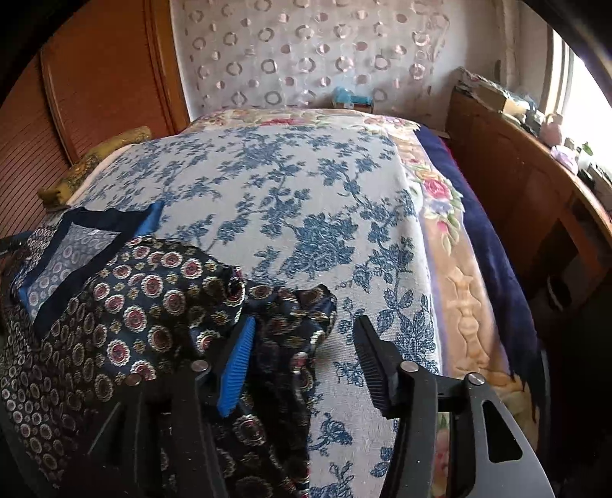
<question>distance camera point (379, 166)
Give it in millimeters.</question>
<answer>252</answer>
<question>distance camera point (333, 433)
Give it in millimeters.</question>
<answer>104</answer>
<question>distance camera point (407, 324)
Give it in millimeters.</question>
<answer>143</answer>
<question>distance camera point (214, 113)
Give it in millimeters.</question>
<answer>1253</answer>
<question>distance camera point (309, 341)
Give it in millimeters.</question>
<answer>115</answer>
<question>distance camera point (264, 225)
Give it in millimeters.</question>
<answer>197</answer>
